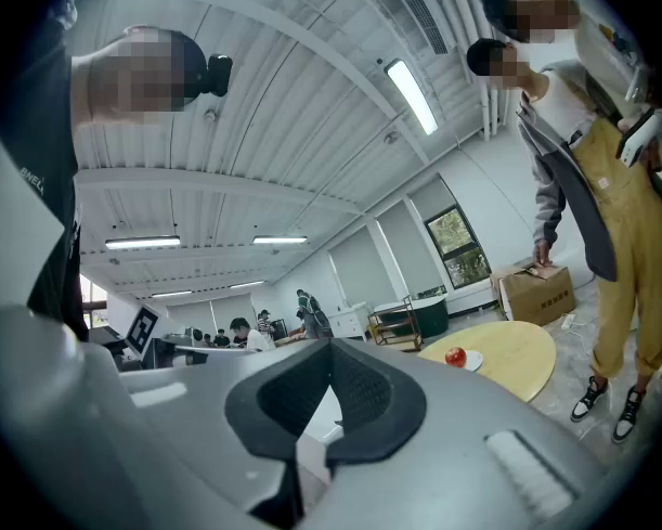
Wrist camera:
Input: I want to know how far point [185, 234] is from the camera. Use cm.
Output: From where the picture was taken, point [185, 234] is about 232.5 centimeters away.
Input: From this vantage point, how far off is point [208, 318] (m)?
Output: Point [208, 318] is at a depth of 4.842 meters.
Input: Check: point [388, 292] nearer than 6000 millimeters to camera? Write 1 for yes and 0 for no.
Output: 1
